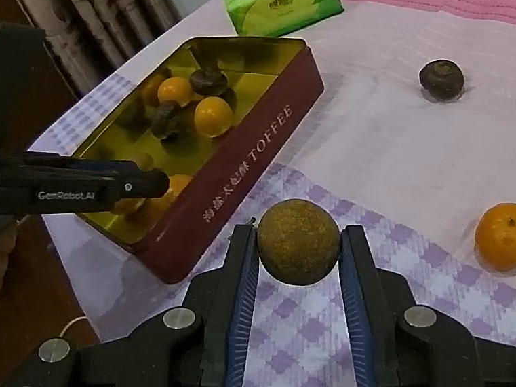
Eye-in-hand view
Hauling the orange @ (508, 232) over to the dark fruit @ (298, 232), which side of the orange @ (508, 232) is the leading side, right or left?
left

The orange @ (508, 232) lands on which side, right or left, if the image is flipped side-to-side?
left

